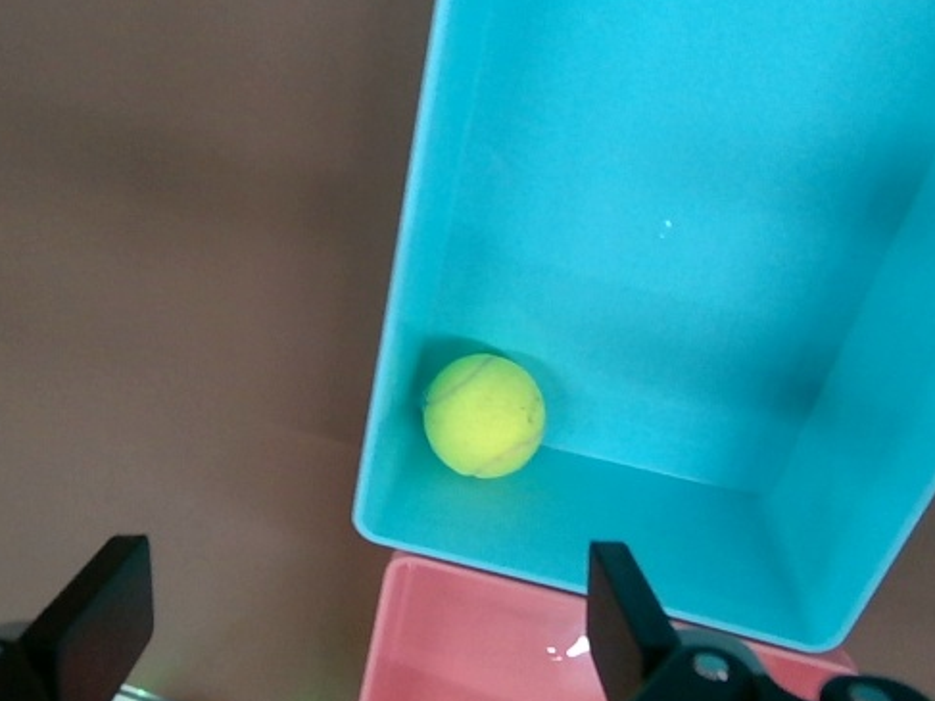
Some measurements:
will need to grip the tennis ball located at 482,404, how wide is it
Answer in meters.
About 0.062 meters

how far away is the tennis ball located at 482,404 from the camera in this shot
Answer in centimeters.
About 37.1 centimeters

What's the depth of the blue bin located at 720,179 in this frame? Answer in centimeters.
About 35.7 centimeters

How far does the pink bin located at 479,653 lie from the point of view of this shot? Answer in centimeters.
About 51.9 centimeters

